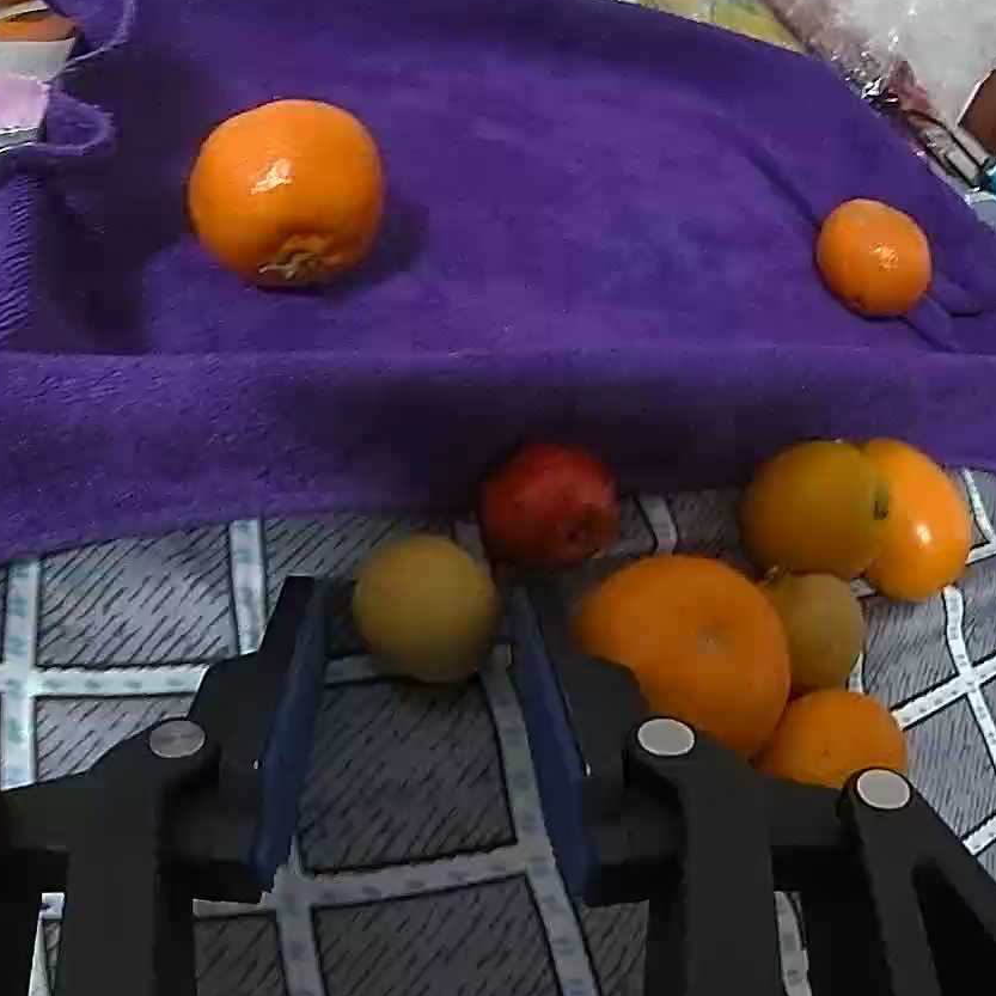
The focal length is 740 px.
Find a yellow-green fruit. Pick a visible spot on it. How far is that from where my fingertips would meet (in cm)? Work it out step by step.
Where the fingertips would meet: at (416, 605), depth ≈ 13.1 cm
Yellow-green fruit: at (427, 606), depth ≈ 11.3 cm
Forward = object depth - fingertip depth = 11.3 - 13.1 = -1.8 cm
Right of the fingertips ≈ 0.2 cm
Down from the fingertips ≈ -0.4 cm
Total distance = √(forward² + right² + down²) = √((-1.8)² + 0.2² + (-0.4)²) = 1.9 cm
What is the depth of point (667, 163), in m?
0.249
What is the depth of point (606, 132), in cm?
25.3
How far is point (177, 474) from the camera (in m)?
0.117
